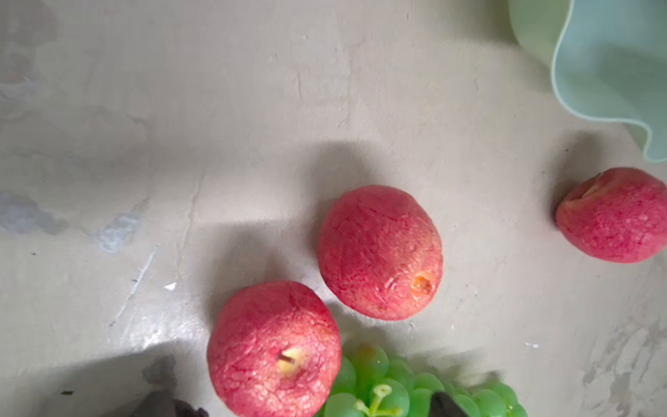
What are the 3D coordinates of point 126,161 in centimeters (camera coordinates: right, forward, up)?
(-9.1, 14.6, 1.9)

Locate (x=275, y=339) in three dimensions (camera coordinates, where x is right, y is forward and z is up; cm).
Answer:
(-2.4, 13.6, -4.8)

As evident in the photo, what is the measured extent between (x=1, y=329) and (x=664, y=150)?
324 millimetres

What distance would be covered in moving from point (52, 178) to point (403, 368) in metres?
0.18

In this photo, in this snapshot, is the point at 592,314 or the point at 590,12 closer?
the point at 590,12

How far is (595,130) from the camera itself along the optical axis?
0.864 feet

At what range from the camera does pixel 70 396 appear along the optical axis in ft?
0.49

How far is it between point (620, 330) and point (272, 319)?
318mm

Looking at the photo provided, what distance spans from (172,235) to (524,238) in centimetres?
22.5

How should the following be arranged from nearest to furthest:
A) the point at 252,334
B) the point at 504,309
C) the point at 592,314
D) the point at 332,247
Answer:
the point at 252,334
the point at 332,247
the point at 504,309
the point at 592,314

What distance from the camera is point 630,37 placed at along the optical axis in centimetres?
24.6

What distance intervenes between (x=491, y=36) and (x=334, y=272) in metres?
0.16

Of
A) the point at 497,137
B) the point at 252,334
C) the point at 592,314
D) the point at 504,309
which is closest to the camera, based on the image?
the point at 252,334

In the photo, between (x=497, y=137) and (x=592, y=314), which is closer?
(x=497, y=137)

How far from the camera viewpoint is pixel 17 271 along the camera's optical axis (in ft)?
0.44

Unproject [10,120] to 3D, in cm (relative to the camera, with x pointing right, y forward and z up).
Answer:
(-12.8, 12.7, 3.2)

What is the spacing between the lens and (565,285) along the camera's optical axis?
279 mm

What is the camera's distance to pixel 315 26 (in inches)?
6.74

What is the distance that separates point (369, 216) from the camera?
15.4cm

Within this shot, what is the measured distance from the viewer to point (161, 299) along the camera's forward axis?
161 millimetres

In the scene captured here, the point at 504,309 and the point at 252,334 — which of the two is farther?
the point at 504,309

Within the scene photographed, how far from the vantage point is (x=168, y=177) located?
0.505ft

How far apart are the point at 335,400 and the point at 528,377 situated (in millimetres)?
187
